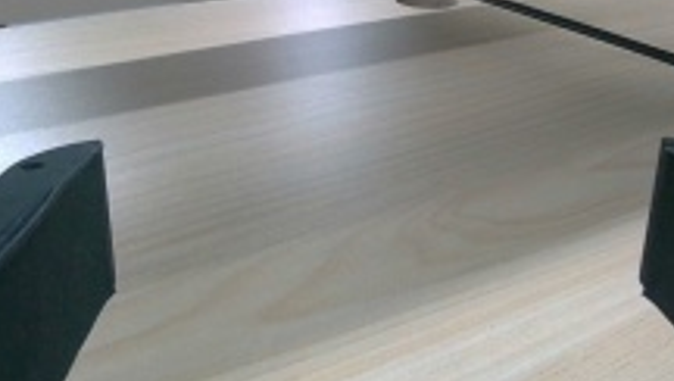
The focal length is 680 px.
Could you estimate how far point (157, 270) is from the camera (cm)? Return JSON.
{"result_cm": 24}
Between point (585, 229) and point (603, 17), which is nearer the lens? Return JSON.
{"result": "point (585, 229)"}
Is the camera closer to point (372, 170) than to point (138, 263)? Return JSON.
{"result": false}
